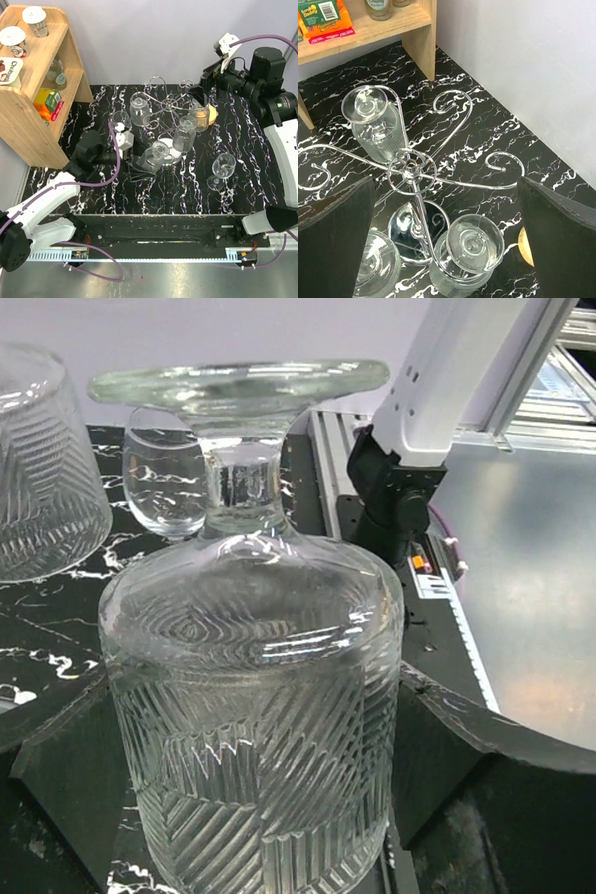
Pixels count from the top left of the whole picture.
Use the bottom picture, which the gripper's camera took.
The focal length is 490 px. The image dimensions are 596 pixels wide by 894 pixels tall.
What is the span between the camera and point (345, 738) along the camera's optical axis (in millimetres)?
102

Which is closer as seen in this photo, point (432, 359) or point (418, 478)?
point (432, 359)

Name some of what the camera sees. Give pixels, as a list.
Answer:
- wine glass (256,706)

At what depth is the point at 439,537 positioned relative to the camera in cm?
61.2

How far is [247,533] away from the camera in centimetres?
10.2

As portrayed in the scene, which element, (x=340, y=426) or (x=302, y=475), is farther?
(x=340, y=426)

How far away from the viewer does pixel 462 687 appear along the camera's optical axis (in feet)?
1.54

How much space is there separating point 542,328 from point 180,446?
0.59m

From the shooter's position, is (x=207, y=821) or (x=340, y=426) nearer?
(x=207, y=821)

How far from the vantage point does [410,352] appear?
403 mm

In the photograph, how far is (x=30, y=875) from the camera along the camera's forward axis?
0.244 feet

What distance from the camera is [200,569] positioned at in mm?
102

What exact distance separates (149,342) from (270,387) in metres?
0.68

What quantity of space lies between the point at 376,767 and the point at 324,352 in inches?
27.76

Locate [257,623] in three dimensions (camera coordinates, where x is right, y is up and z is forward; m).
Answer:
(-0.008, -0.005, 0.093)

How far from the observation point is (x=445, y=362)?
0.38 meters

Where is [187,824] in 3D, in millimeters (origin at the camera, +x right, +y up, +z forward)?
(-25, -51, 105)

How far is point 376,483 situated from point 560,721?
11.13 inches
